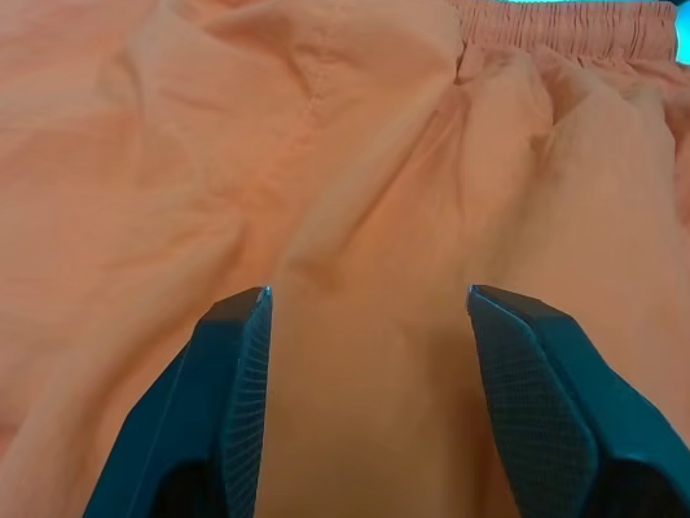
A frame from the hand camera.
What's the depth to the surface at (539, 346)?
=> The surface at (539, 346) sits about 7.3 cm away.
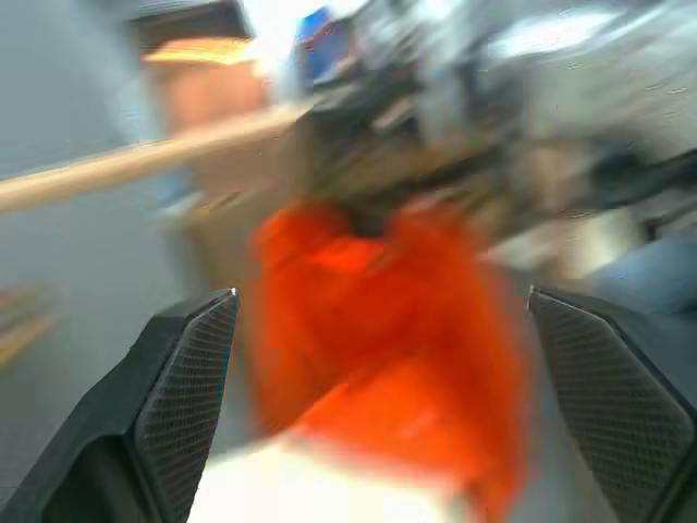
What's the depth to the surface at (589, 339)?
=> The surface at (589, 339) sits about 8.2 cm away.
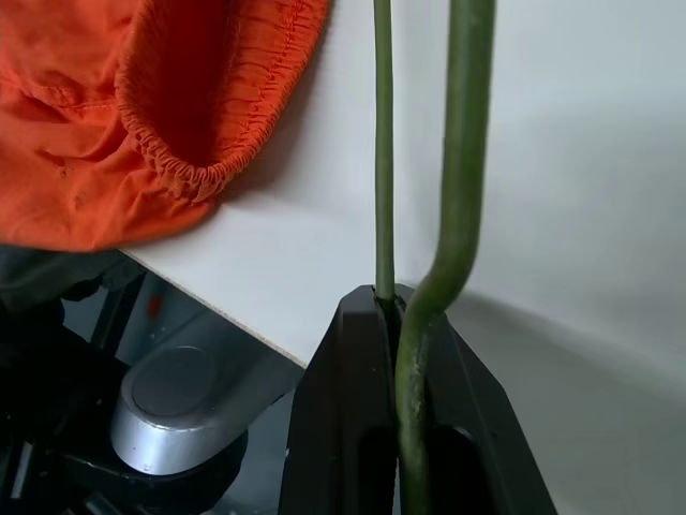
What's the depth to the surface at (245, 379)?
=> The surface at (245, 379) sits about 29.4 cm away.
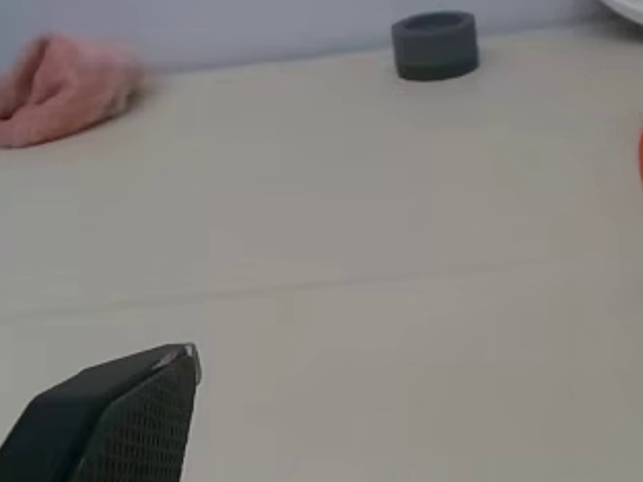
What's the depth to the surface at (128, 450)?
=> The surface at (128, 450) sits about 8.2 cm away.
